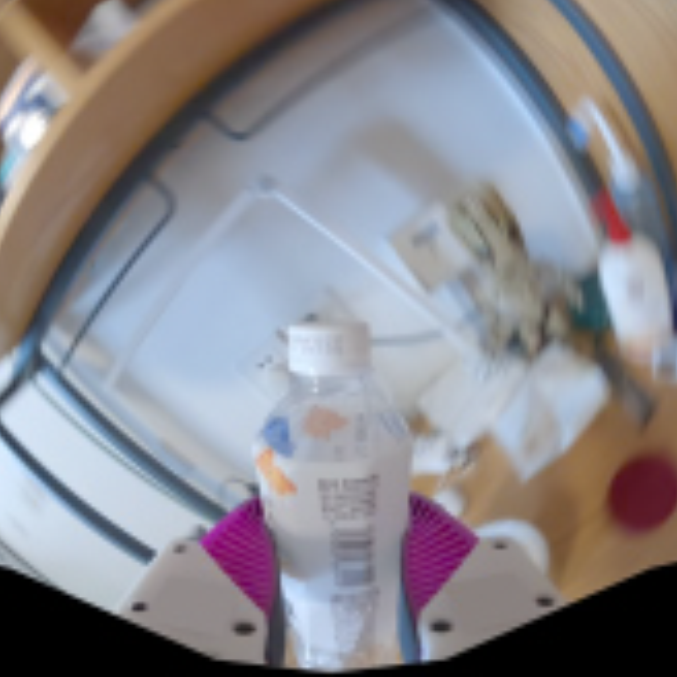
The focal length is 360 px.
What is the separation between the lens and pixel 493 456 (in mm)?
384

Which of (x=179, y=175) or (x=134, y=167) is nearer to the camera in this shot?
(x=134, y=167)

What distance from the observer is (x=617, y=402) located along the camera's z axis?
29.5 cm

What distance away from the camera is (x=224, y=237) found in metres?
0.444

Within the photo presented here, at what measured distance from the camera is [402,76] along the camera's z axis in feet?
1.233

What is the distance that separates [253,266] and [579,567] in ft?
1.654

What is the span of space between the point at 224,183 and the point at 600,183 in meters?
0.544

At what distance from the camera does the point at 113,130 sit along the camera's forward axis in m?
0.206

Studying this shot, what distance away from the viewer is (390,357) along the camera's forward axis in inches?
20.47

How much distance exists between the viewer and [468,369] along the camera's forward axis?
0.494m

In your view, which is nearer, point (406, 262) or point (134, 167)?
point (134, 167)

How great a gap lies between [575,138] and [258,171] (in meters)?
0.380

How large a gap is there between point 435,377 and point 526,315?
19.5cm

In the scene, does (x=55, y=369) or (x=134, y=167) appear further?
(x=55, y=369)

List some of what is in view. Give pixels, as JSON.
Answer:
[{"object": "table", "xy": [282, 175]}]

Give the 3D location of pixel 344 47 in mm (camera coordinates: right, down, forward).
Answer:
(10, -383, 356)

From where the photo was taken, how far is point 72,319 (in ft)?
1.523

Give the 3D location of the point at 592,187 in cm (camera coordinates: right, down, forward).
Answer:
(38.4, -22.9, 40.4)
